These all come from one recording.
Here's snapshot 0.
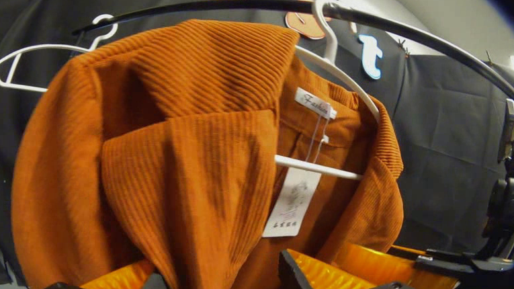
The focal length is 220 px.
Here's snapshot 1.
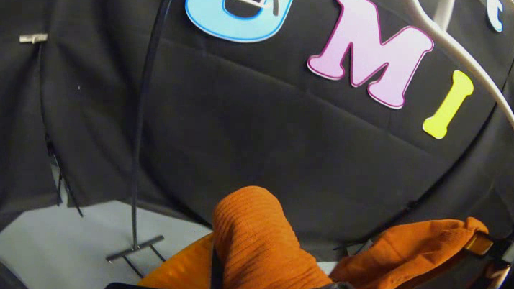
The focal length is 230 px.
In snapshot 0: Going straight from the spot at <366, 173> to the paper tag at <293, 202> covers 7.8cm.
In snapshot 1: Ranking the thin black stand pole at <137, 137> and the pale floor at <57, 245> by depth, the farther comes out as the pale floor.
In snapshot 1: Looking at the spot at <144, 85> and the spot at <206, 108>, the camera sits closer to the spot at <144, 85>.
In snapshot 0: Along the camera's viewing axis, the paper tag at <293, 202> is 18.6cm out.
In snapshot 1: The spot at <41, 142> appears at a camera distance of 67.2cm.
